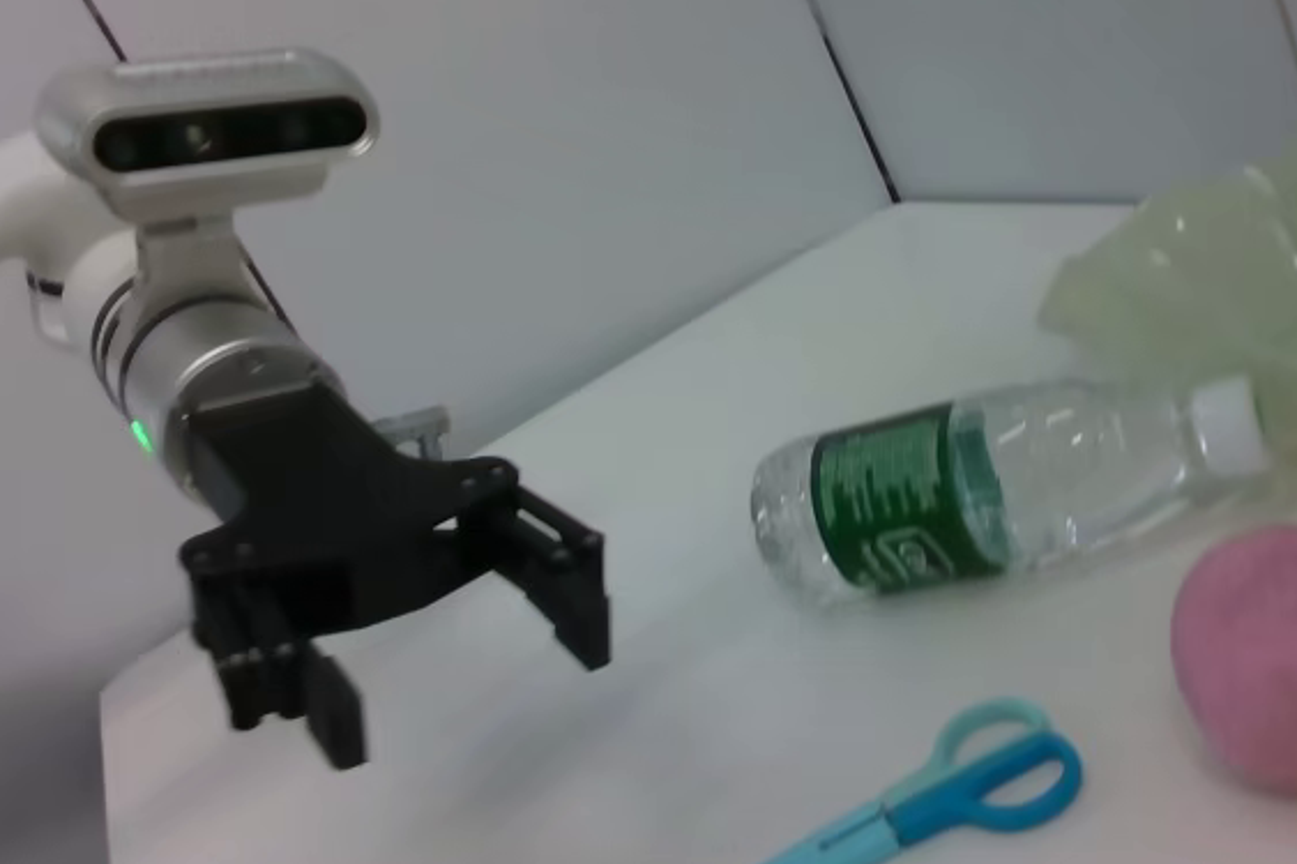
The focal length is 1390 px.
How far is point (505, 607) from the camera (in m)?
0.663
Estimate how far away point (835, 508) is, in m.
0.483
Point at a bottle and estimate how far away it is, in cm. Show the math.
Position in the image: (1012, 480)
Opposite edges: (758, 543), (1258, 418)
Size in pixels = sqrt((1258 - 758)^2 + (543 - 418)^2) = 515 px
True size: about 17.8 cm
Distance from the camera = focal length * true size / size in pixels = 1390 * 17.8 / 515 = 48.0 cm
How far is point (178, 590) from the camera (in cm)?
84.6
